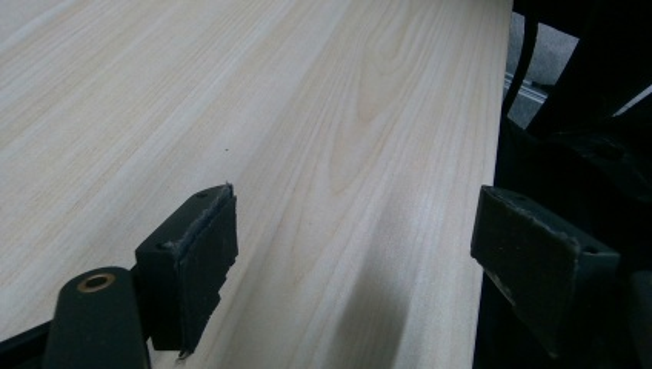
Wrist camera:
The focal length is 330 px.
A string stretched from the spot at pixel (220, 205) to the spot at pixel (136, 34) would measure 130 millimeters.
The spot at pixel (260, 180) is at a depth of 136 millimeters.
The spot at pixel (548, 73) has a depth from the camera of 1286 millimeters.
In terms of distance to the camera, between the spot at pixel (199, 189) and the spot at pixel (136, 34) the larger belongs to the spot at pixel (136, 34).
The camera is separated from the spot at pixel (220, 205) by 83 millimeters.
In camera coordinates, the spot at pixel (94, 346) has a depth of 48 millimeters.
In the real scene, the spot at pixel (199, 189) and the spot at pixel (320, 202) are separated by 48 millimeters, point to point.
